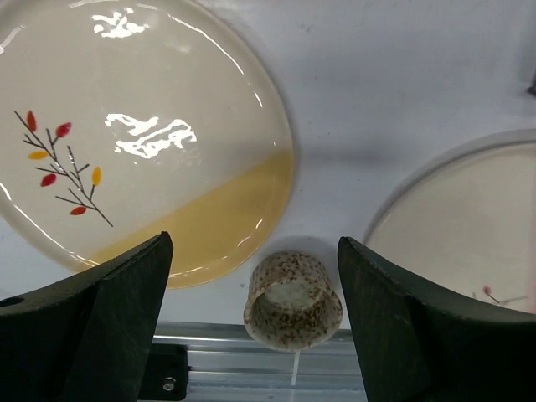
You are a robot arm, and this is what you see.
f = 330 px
Operator: With a reach of 20 cm from the fingertips, would the gripper be able to touch the tiny grey cup without moving the arm?
Robot: Yes.
Operator: To withdraw sideways from the plate at (144, 121), should the gripper move to the left or to the right?
Robot: right
Operator: Is a 13 cm forward movement of the gripper going to undershoot the plate at (144, 121) with the fingertips?
Robot: No.
